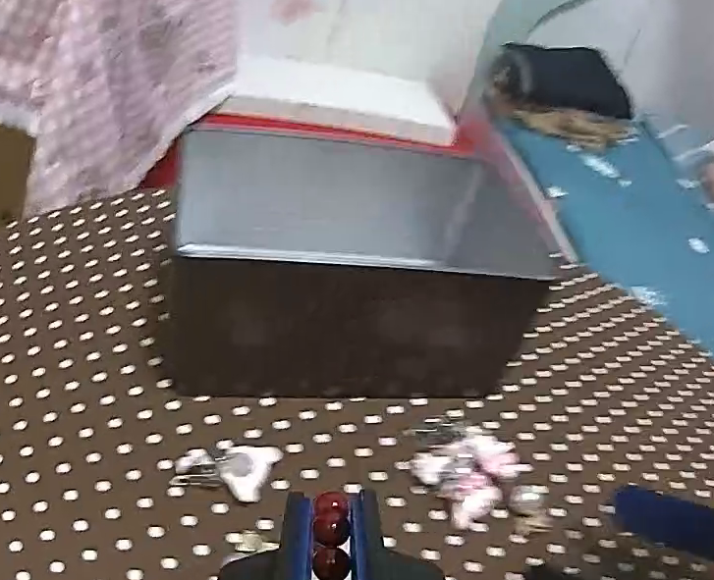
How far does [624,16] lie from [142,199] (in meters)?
1.59

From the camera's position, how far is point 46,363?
223 millimetres

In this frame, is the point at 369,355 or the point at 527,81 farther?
the point at 527,81

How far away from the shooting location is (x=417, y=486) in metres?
0.22

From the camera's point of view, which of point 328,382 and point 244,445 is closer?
point 244,445

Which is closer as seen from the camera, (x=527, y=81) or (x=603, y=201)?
(x=603, y=201)

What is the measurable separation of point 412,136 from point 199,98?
18.76 inches

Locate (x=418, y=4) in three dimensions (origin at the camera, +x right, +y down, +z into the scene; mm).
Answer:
(162, -739, 1441)

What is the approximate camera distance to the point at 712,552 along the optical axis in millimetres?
167

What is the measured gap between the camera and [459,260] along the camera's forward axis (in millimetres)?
215

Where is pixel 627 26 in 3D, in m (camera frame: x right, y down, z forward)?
(0.752, -0.755, 1.473)

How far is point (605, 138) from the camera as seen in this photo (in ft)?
4.57

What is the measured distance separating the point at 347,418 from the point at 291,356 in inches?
1.44

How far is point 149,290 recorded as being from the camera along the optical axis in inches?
10.64

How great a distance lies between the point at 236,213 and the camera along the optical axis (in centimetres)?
20.8

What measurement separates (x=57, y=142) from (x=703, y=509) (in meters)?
0.75

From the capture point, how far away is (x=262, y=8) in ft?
4.64

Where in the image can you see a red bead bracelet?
(331, 556)
